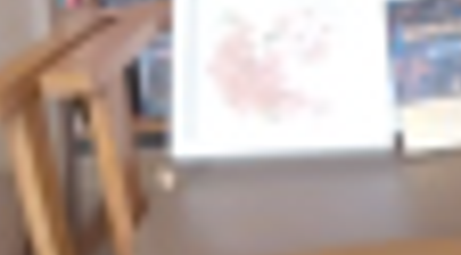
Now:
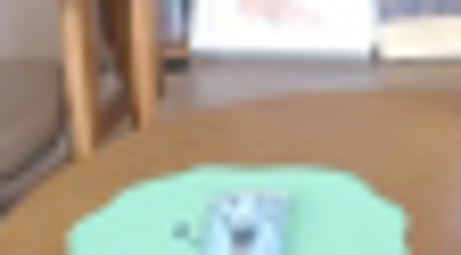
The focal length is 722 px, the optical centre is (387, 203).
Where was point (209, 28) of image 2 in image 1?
[192, 131]
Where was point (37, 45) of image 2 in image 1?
[6, 154]
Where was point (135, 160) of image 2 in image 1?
out of view
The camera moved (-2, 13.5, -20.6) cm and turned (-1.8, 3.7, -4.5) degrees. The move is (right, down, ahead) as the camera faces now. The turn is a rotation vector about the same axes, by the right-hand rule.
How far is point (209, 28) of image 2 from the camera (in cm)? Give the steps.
Same point in image 1: (192, 131)
Lens distortion: too large to triangulate
Estimated depth ≈ 113.5 cm
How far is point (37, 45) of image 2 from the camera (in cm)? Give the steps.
Same point in image 1: (6, 154)
Lens distortion: too large to triangulate
Estimated depth ≈ 121.4 cm
